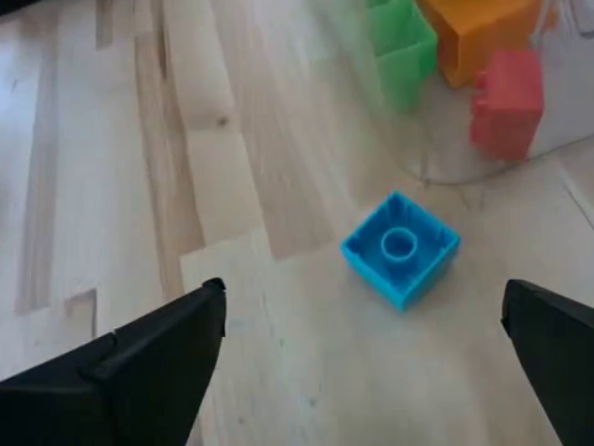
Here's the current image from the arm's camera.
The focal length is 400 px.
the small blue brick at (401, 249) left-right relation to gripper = Right
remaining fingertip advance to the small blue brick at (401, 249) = 4.7 centimetres
